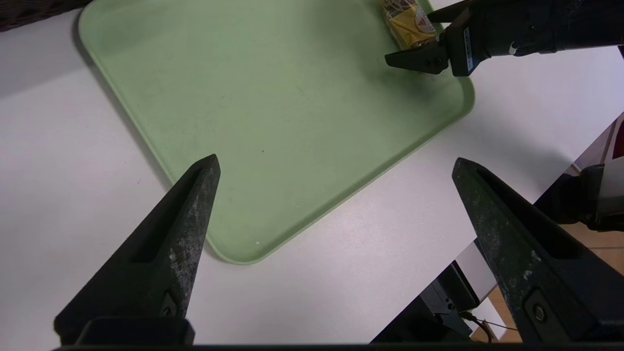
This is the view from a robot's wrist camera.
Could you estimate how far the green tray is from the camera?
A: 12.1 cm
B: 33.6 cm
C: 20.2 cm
B
